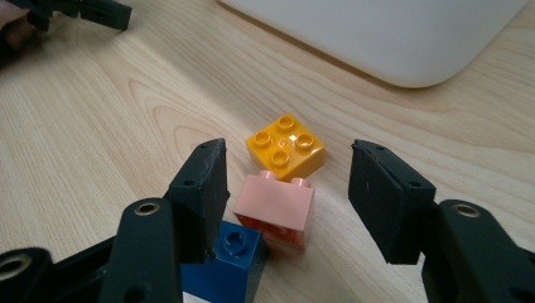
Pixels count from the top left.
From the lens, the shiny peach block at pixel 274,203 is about 0.118 metres away.
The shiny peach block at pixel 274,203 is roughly 0.032 metres across.
